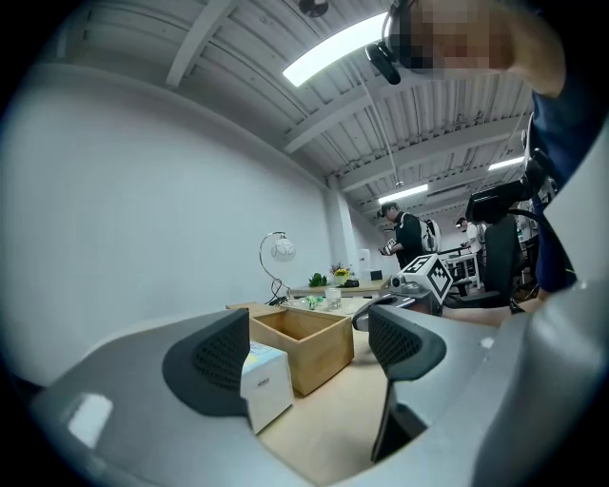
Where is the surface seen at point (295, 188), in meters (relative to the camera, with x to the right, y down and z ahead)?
(-0.177, -0.802, 2.146)

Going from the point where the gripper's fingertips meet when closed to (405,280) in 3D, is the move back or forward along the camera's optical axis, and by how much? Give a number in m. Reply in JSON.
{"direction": "forward", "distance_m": 0.134}

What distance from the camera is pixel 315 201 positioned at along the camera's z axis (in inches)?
100.45

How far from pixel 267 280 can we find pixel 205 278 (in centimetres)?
62.2

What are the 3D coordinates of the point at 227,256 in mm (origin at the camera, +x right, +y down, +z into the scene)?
(-711, 143, 1195)

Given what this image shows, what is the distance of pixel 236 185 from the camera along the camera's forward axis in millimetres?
1375

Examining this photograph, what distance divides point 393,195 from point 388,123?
63.78 inches

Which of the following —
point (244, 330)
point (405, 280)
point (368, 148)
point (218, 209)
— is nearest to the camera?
point (244, 330)

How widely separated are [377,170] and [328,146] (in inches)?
42.38

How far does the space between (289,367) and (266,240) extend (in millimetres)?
1475

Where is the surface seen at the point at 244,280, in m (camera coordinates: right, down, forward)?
(-0.591, 0.374, 1.263)

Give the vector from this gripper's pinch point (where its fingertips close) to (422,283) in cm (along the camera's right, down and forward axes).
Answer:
(18.8, 2.0, 8.9)

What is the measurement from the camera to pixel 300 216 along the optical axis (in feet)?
6.878

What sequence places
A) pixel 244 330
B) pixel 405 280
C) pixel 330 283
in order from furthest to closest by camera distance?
1. pixel 330 283
2. pixel 405 280
3. pixel 244 330

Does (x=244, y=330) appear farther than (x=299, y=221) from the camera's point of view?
No

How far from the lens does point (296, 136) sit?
1757mm

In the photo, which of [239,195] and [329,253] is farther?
[329,253]

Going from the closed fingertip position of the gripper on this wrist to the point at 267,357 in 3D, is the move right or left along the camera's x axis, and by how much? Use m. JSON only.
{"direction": "left", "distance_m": 0.048}

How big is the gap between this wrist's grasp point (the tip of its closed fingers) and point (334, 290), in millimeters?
491

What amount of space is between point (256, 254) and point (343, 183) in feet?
8.140

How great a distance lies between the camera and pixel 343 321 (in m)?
0.208

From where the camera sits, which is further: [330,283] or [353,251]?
[353,251]

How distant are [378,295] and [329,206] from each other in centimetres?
214.5

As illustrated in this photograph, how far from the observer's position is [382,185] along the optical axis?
3.460m

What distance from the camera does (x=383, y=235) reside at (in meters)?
4.836

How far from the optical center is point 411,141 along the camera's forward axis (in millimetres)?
2004

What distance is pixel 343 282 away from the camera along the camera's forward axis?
62.30 inches
